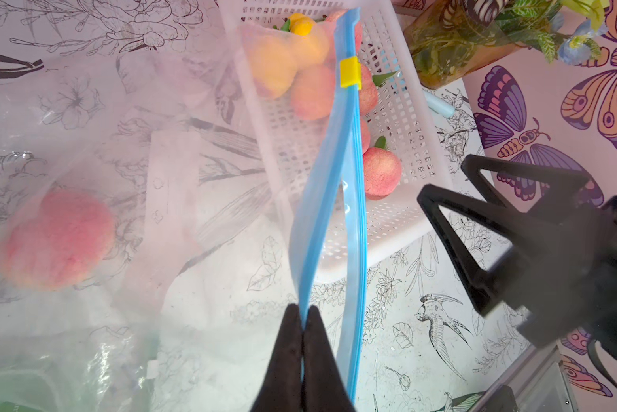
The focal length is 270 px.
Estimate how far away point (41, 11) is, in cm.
28.8
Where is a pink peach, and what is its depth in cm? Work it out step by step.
Pixel: (383, 168)
Endpoints: (381, 149), (384, 197)
Size in the image = sqrt((384 - 381)^2 + (197 - 149)^2) = 48 px
Actual size ≈ 6.6 cm
Distance = focal length * actual size / size in the image = 270 * 6.6 / 48 = 37.1 cm
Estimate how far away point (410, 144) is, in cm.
41.5
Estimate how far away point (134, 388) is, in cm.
26.1
